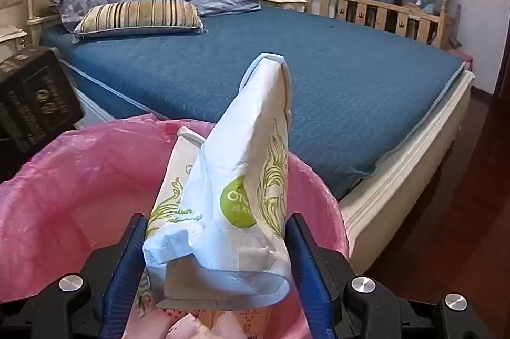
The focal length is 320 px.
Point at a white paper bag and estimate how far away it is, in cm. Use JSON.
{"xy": [215, 251], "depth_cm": 7.7}
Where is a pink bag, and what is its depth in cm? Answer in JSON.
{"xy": [70, 204], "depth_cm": 23.4}
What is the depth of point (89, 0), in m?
1.443
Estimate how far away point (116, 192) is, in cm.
25.9
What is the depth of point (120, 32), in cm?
121.2
